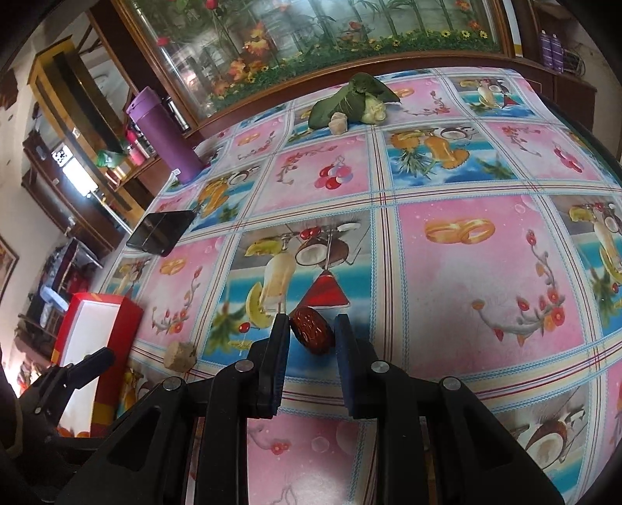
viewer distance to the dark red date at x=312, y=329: 11.8 cm
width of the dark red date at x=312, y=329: 1.8 cm
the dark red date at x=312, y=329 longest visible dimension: 2.8 cm
